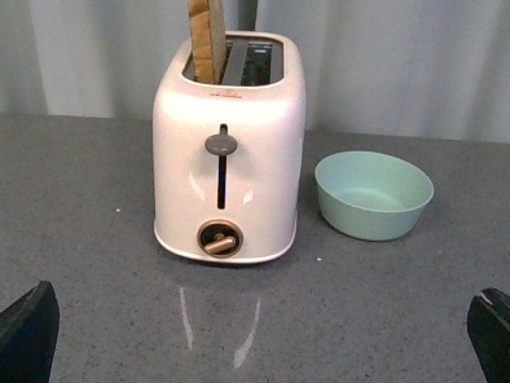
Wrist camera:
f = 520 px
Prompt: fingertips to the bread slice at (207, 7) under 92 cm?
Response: Yes.

